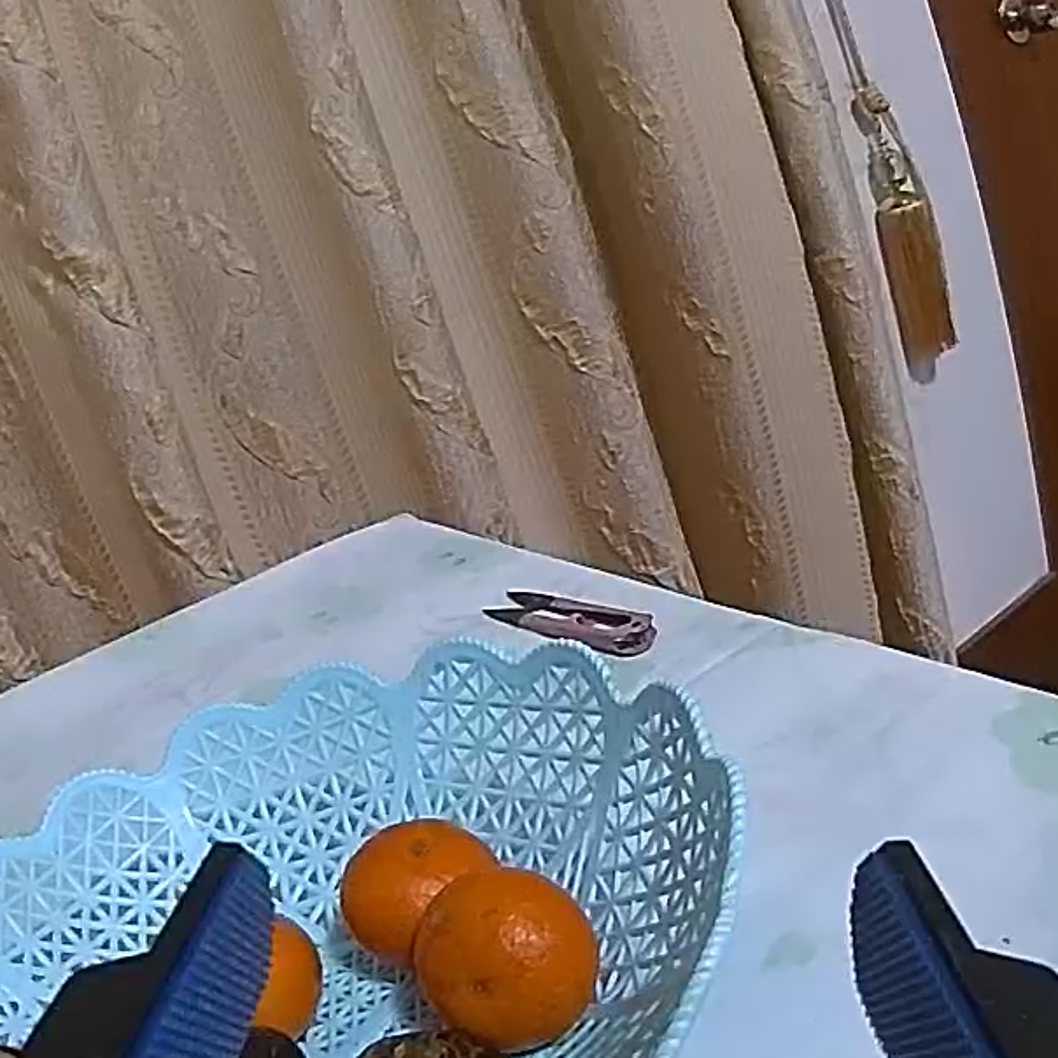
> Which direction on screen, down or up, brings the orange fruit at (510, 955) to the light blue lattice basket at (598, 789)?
up
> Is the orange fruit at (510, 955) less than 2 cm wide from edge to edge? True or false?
false
